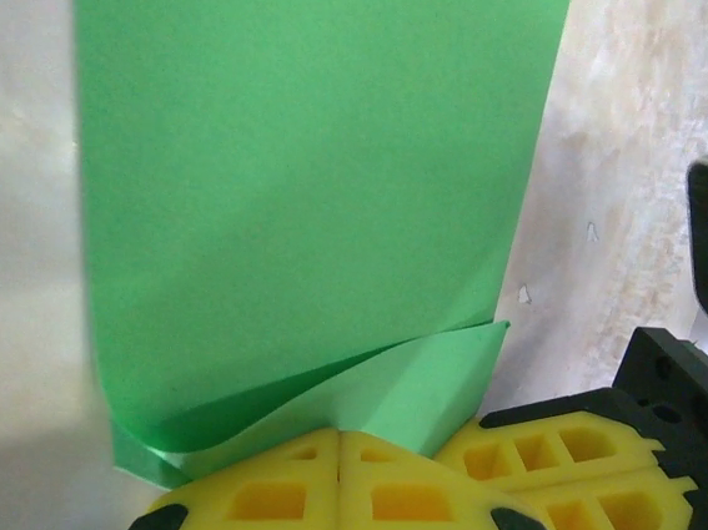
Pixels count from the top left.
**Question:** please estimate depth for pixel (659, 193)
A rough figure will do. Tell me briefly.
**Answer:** Looks like 25cm.

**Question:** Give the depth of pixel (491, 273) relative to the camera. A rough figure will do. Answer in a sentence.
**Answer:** Its depth is about 12cm.

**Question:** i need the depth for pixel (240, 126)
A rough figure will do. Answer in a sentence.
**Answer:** I'd estimate 6cm.

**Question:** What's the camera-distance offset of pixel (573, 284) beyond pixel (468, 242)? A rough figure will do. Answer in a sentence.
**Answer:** The gap is 7cm.

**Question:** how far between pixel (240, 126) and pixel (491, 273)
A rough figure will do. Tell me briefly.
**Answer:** Looks like 8cm.

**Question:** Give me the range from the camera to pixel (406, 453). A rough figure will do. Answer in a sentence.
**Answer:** It's roughly 8cm from the lens.

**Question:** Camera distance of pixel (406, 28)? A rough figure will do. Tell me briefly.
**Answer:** 8cm, roughly.

